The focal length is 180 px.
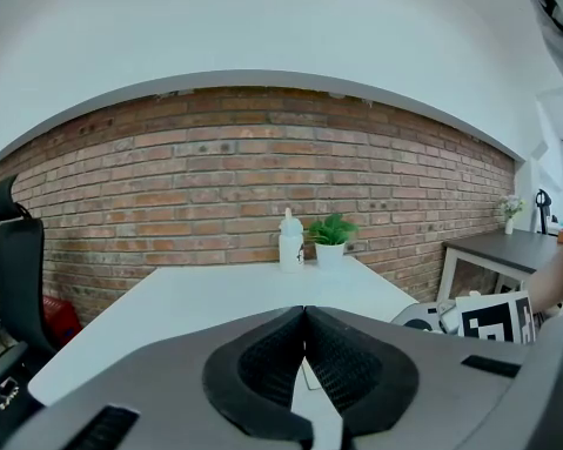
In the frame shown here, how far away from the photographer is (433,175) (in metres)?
0.745

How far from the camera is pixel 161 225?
2.138 feet

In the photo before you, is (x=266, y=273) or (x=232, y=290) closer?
(x=232, y=290)

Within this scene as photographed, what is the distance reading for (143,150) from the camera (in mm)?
602

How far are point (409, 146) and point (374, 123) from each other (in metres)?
0.230

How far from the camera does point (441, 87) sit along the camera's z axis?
0.537m

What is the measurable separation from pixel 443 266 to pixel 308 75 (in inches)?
49.78

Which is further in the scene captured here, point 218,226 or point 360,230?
point 360,230

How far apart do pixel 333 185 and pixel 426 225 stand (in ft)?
1.960

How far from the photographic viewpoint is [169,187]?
636mm

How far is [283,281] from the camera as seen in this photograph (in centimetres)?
55.3

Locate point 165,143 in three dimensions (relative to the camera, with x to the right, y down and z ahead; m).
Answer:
(-0.466, -0.315, 0.609)

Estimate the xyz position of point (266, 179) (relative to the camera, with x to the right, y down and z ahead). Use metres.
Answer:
(-0.060, -0.176, 0.668)

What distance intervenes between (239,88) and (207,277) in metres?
0.733

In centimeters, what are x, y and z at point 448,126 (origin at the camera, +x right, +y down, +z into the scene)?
(100.1, -60.9, 71.6)

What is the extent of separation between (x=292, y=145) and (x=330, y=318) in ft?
2.216

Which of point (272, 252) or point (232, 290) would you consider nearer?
point (232, 290)

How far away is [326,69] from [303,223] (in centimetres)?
59.2

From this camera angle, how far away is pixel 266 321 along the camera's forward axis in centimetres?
9.1

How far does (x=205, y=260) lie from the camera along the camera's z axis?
0.689 meters

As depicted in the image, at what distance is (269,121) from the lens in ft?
2.088
